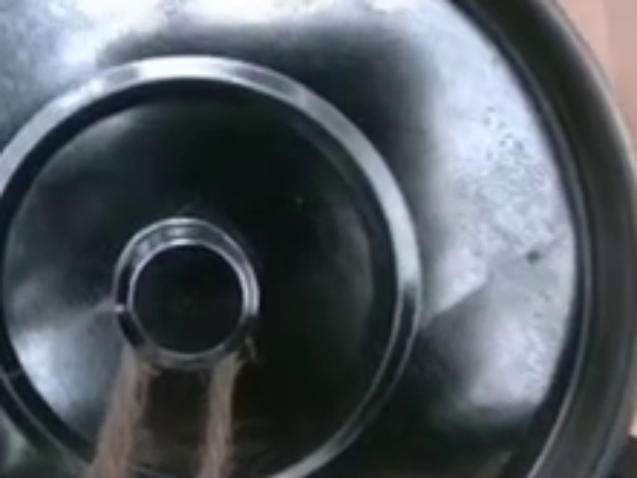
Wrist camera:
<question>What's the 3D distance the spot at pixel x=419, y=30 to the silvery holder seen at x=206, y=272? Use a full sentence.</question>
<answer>The straight-line distance between the spot at pixel x=419, y=30 and the silvery holder seen at x=206, y=272 is 2.7cm.</answer>
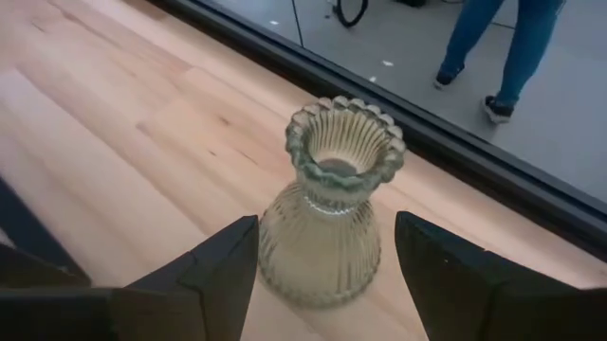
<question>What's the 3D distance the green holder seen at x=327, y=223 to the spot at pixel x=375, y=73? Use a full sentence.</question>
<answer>The straight-line distance between the green holder seen at x=327, y=223 and the spot at pixel x=375, y=73 is 162.9cm.</answer>
